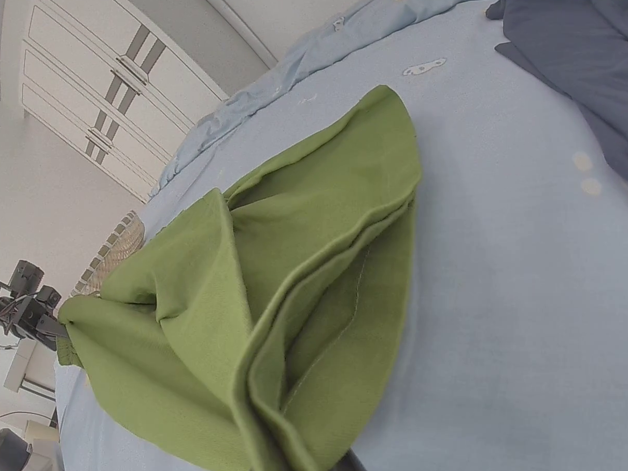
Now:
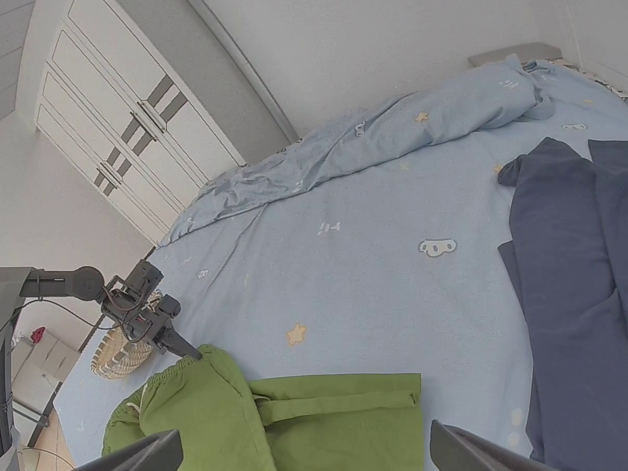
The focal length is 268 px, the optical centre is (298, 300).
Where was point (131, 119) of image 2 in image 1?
[112, 77]
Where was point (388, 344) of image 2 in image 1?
hidden
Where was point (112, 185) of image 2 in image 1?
[103, 151]
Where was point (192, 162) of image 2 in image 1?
[178, 110]
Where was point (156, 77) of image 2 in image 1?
[132, 29]
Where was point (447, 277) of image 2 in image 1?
[438, 79]
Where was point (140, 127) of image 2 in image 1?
[122, 84]
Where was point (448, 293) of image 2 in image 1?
[441, 87]
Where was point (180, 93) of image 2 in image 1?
[158, 40]
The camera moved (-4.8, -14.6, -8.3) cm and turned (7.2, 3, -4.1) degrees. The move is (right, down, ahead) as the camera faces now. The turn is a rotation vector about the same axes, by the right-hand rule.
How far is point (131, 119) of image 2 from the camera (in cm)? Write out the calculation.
Match in image 1: (112, 77)
Lens distortion: too large to triangulate
Estimated depth ≈ 129.0 cm
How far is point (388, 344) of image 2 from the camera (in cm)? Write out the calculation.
Match in image 1: hidden, so can't triangulate
Estimated depth ≈ 29.5 cm
